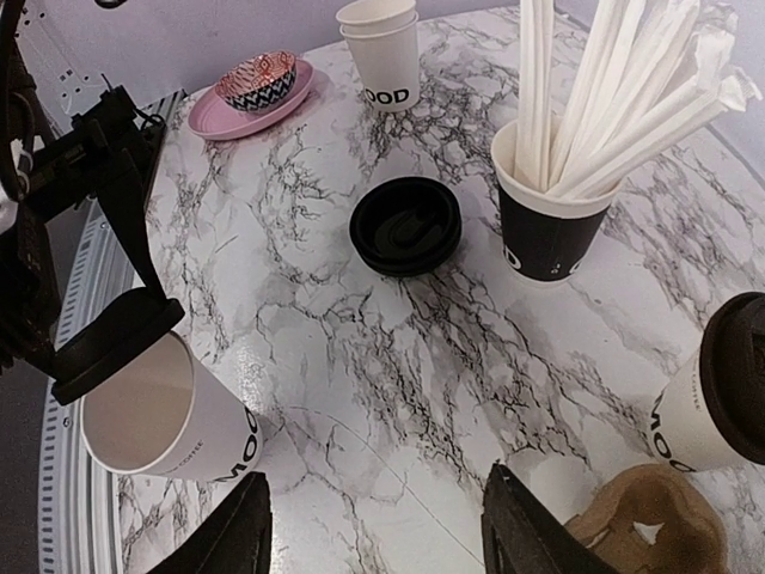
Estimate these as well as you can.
If the black lid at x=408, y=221 were nudged slightly to the left in the image, would the gap between it and the brown pulp cup carrier in the photo shrink? -> no
With y measured upward from the image's bottom edge, which of the brown pulp cup carrier or the black lid comes first when sorting by y descending? -> the black lid
If a vertical line is drawn on the image halfway between the brown pulp cup carrier and the black lid, is the black lid to its right or left? -> left
Suppose the image is a map with north at the top. Is the brown pulp cup carrier north of the black lid? -> no
